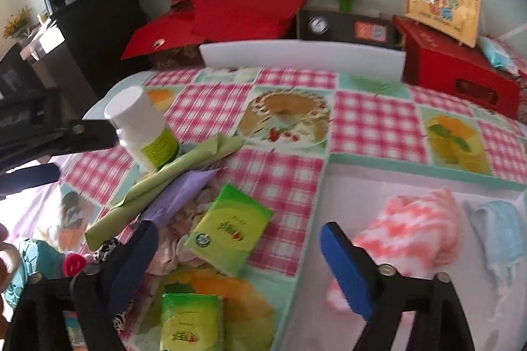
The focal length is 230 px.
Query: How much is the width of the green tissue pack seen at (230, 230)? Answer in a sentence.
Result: It's about 4.6 centimeters across.
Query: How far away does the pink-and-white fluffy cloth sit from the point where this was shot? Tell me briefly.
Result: Roughly 10.6 centimeters from the viewpoint.
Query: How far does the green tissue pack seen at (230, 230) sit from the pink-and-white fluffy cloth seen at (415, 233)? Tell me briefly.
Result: Just about 13.5 centimeters.
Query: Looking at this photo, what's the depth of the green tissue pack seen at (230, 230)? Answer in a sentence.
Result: It's about 16.7 centimeters away.
